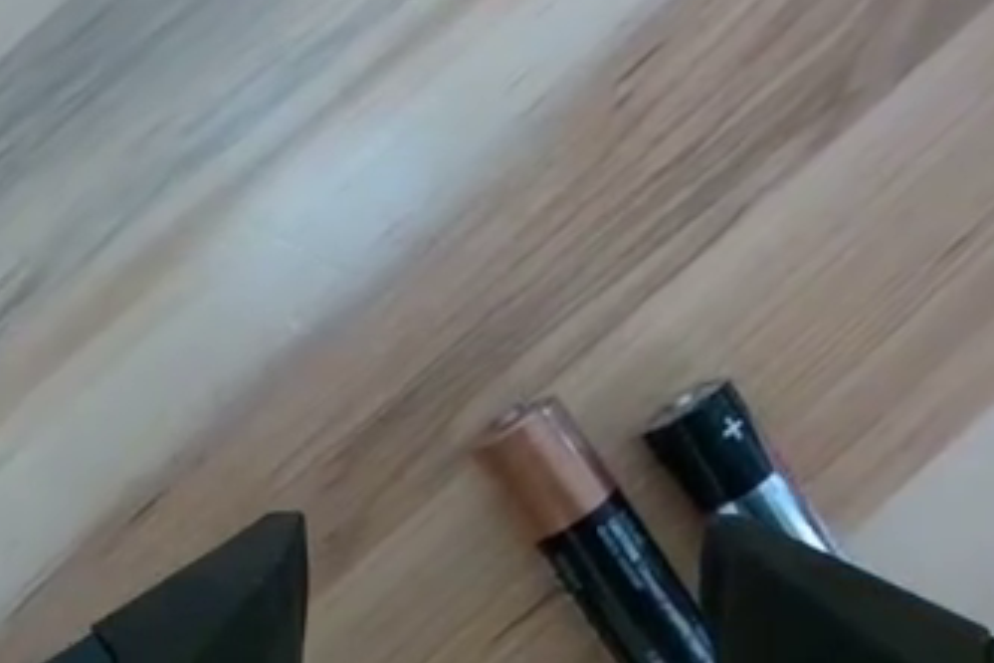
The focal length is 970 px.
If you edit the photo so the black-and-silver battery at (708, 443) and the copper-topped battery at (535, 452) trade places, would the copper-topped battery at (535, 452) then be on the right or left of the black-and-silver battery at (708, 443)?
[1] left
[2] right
2
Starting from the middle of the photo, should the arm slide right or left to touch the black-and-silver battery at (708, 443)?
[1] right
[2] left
1
